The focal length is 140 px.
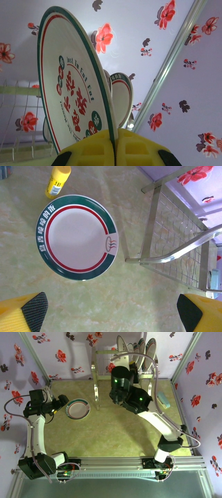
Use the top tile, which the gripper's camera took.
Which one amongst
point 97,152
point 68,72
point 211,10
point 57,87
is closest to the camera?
point 97,152

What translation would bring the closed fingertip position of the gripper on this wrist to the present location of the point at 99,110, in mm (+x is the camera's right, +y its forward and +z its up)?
(-13, 25, 13)

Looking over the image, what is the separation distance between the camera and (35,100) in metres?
0.564

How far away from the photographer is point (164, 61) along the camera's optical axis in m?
0.698

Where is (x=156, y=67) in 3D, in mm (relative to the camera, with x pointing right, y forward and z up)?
(231, 703, 84)

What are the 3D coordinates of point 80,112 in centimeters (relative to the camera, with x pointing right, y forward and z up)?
(-3.5, 15.1, -3.2)

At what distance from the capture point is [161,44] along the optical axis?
644 mm

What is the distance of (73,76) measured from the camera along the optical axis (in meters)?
0.145

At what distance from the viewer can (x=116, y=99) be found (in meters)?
0.406

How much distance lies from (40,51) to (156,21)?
21.19 inches

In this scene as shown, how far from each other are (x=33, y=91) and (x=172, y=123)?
0.617 metres

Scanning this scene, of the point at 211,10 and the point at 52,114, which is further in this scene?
the point at 211,10

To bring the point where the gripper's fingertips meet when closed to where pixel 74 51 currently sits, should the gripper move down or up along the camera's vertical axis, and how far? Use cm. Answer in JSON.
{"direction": "up", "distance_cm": 6.7}

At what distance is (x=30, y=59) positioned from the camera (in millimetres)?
483

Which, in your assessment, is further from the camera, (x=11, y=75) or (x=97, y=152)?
(x=11, y=75)

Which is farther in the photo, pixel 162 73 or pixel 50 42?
pixel 162 73

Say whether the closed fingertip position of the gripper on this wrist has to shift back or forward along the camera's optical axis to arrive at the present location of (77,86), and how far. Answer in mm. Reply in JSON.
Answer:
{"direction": "forward", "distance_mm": 50}

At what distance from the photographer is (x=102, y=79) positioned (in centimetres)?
7.4

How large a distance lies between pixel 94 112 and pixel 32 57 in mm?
462

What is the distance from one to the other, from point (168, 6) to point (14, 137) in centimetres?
89.5

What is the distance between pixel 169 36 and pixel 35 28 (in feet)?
1.849

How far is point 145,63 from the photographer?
2.190 ft

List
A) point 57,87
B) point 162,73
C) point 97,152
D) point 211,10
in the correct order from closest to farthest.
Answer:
1. point 97,152
2. point 57,87
3. point 211,10
4. point 162,73

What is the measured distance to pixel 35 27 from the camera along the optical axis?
0.440m

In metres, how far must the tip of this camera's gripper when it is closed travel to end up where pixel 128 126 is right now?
0.295

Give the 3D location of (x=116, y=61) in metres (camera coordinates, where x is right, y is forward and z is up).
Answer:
(0.020, 0.608, 0.097)

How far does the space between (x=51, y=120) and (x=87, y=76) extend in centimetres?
13.0
